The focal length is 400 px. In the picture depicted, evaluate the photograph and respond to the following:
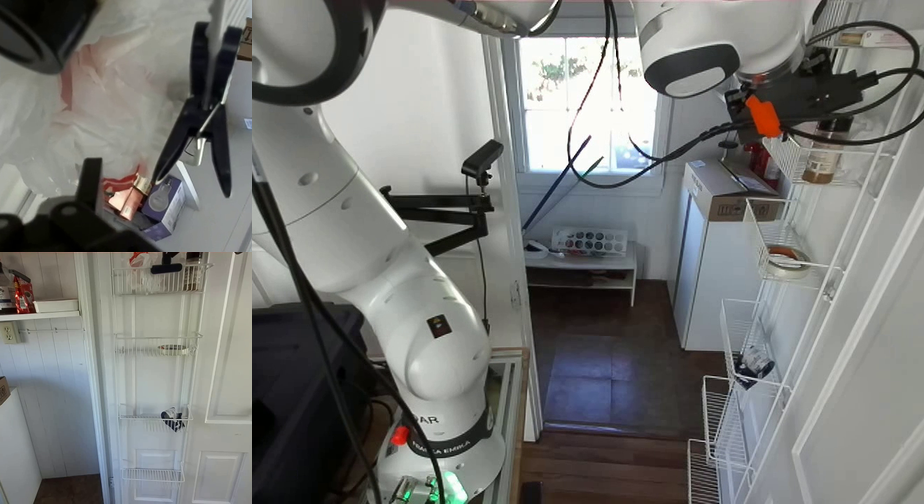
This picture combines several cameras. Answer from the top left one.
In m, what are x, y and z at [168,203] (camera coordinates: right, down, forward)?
(0.107, 0.196, 1.013)

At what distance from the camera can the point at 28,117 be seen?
17.8cm

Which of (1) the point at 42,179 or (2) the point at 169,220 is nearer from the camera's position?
(1) the point at 42,179

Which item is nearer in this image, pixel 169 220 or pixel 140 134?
pixel 140 134

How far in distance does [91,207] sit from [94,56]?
0.123 meters

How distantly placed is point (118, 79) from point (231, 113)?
45.53 inches

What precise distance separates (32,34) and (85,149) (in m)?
0.124

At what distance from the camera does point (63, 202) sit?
118 millimetres

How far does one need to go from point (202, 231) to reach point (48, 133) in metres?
1.291

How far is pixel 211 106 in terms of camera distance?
164 mm

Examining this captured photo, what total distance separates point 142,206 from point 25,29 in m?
0.955

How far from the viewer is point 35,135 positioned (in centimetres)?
19.7

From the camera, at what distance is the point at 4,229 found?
105 mm

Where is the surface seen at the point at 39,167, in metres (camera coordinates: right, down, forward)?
(-0.048, 0.023, 0.224)

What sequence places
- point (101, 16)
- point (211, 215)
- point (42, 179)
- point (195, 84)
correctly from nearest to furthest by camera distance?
1. point (195, 84)
2. point (101, 16)
3. point (42, 179)
4. point (211, 215)

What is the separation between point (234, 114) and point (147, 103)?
45.50 inches

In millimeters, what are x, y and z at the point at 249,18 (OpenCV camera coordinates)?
(317, -277, 1025)

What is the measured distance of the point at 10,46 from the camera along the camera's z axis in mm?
106

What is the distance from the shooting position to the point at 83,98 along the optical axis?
0.224 m

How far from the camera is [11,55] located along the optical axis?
11.2cm

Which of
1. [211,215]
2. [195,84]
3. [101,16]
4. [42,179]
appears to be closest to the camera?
[195,84]

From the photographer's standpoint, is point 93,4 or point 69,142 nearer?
point 93,4

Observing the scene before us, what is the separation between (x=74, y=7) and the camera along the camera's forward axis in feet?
0.325
